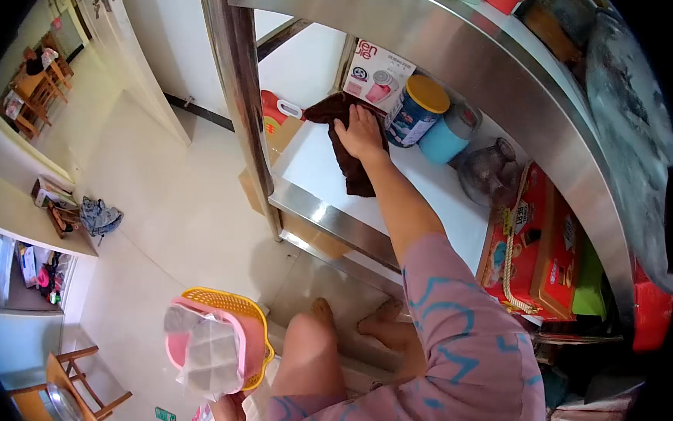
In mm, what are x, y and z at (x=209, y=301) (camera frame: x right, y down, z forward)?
(-234, 166, 366)

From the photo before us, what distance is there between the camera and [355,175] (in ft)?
1.599

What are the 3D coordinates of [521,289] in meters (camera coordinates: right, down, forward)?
(0.361, 0.146, 0.331)

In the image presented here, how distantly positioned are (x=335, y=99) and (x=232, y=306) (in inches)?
20.29

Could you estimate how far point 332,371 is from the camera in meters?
0.449

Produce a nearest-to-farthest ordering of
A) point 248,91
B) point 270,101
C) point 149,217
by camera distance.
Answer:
point 248,91 < point 270,101 < point 149,217

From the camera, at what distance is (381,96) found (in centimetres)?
50.2

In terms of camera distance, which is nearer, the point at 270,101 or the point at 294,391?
the point at 294,391

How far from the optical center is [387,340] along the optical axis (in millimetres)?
672

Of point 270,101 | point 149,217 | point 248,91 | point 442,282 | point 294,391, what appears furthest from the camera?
point 149,217

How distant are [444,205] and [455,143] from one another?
165 millimetres

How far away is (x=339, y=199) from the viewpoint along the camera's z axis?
0.477 m

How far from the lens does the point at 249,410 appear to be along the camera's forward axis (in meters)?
0.385

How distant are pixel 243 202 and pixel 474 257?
92.6 centimetres

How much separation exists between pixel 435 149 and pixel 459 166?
7.7 centimetres

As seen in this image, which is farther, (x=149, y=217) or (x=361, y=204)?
(x=149, y=217)

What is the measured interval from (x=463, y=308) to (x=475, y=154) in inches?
16.40

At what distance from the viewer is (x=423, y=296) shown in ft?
0.790

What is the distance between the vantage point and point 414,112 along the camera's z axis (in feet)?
1.422

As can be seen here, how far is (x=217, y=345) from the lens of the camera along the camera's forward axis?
32.8cm

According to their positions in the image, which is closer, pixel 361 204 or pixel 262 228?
pixel 361 204

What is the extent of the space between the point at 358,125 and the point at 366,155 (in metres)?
0.099

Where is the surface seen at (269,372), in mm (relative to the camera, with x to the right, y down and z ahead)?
(-150, 375, 435)
